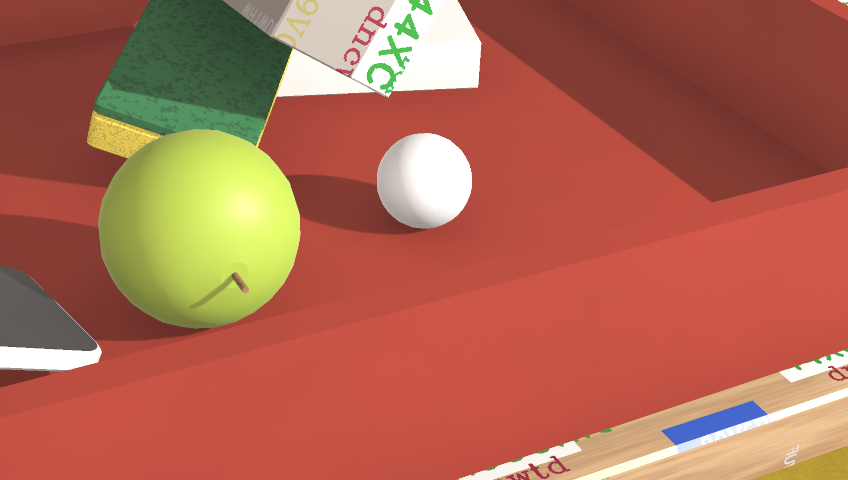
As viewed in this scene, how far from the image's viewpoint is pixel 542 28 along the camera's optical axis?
2.524 ft

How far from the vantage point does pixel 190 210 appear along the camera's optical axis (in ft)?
1.548

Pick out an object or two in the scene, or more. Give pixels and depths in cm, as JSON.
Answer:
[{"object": "ball", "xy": [424, 180], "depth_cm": 55.8}]

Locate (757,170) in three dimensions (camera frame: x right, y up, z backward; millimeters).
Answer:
(154, 32, -641)

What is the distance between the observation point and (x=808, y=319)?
0.507 metres

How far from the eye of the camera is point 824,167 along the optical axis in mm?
645

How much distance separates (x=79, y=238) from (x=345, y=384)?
19.8cm

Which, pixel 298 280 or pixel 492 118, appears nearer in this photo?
pixel 298 280

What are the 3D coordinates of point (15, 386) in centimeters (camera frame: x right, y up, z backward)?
(-10.9, -3.9, -36.8)

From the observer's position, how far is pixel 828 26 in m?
0.622

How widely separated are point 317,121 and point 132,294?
196mm

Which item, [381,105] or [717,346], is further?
[381,105]

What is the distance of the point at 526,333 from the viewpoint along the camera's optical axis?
43.8cm

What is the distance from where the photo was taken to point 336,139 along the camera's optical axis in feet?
2.124

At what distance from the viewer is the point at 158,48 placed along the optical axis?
0.605m

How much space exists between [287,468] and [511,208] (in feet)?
0.713

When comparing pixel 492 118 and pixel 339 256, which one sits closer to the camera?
pixel 339 256

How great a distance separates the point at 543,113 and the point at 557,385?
0.817 feet
